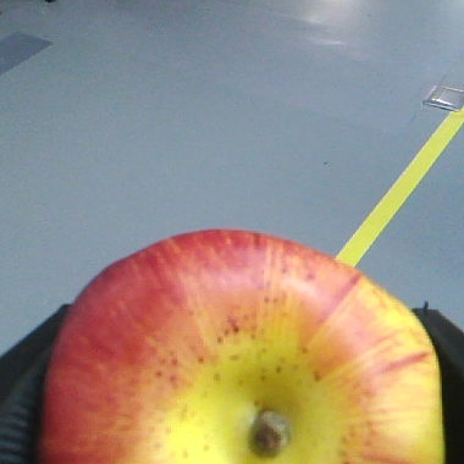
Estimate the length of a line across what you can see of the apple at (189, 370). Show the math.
True size ≈ 6.1 cm
Opposite edges: (48, 370), (437, 370)
Size in pixels = 437 - 48 = 389 px
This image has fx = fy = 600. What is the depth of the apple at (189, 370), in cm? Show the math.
Depth = focal length * true size / size in pixels = 600 * 6.1 / 389 = 9.4 cm
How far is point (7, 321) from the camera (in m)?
1.517
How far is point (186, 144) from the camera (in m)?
1.961
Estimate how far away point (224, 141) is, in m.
1.949
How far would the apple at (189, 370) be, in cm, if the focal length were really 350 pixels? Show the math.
Depth = focal length * true size / size in pixels = 350 * 6.1 / 389 = 5.5 cm
